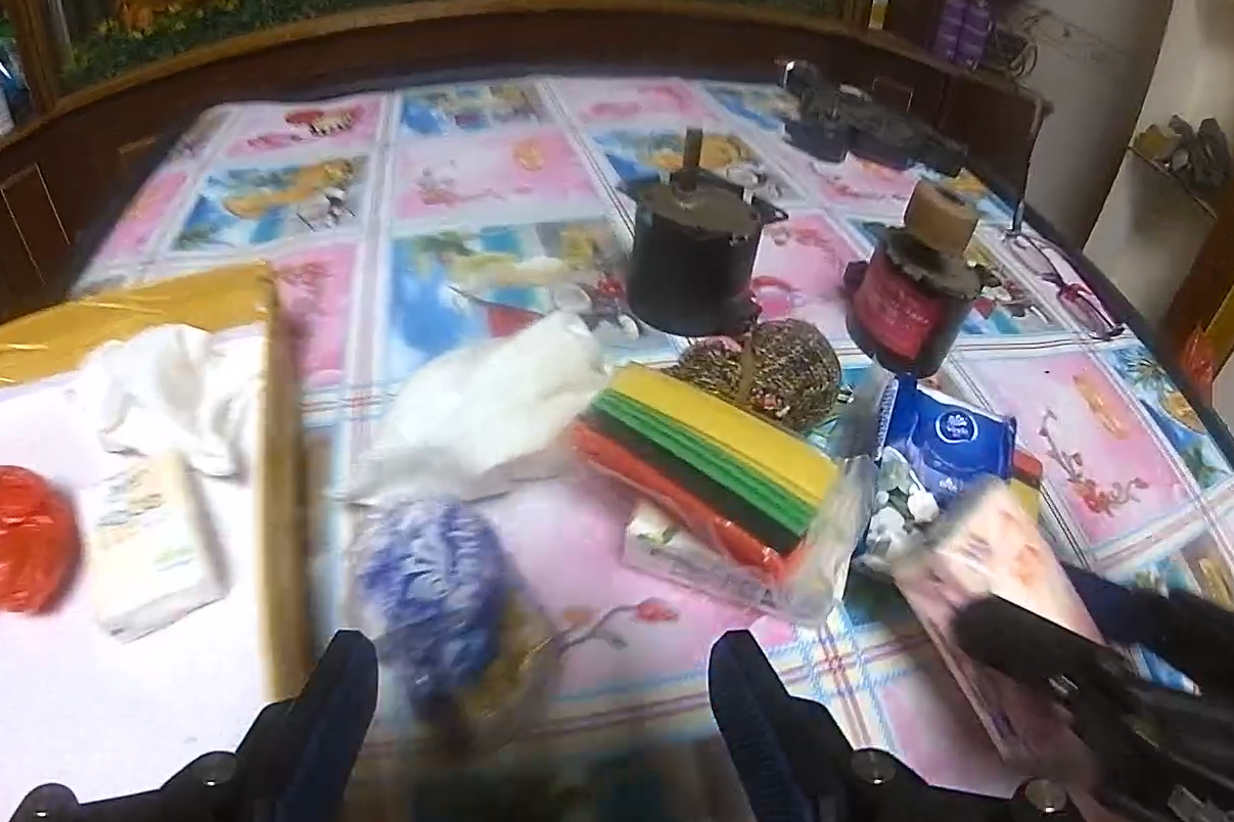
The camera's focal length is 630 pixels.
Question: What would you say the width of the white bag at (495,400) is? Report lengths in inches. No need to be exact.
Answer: 2 inches

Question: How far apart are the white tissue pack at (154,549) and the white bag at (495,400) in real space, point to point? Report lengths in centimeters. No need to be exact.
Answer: 13 centimeters

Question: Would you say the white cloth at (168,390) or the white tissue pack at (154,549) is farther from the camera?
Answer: The white cloth

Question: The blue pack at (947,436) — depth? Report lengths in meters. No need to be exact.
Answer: 0.20 meters

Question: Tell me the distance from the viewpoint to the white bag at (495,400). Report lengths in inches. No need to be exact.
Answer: 8 inches

